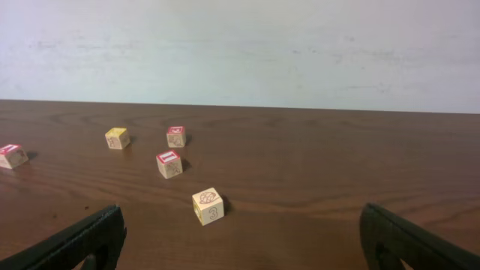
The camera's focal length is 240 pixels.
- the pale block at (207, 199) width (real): 37 millimeters.
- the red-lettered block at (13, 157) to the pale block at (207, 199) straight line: 364 millimeters.
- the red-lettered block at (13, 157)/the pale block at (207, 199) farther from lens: The red-lettered block.
